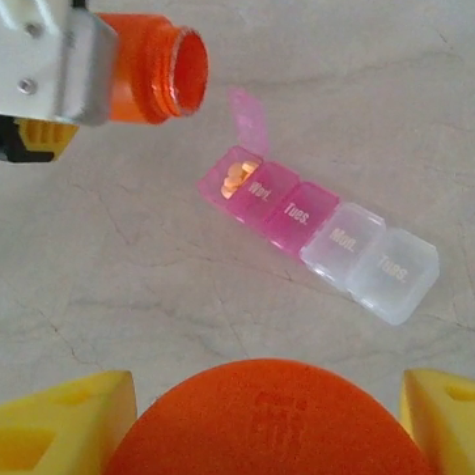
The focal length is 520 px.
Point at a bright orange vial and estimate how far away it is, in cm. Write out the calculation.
Location: (151, 72)
Endpoints: (150, 14), (162, 122)
Span in the image = √((162 - 150)² + (122 - 14)²) = 109 px
Real span ≈ 4.8 cm
Distance = focal length × real span / span in the image = 520 × 4.8 / 109 = 22.9 cm
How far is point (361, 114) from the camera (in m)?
0.326
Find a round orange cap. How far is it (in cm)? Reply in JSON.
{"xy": [271, 425], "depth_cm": 7.1}
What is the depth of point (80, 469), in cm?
6.6
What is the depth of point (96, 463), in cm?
7.1
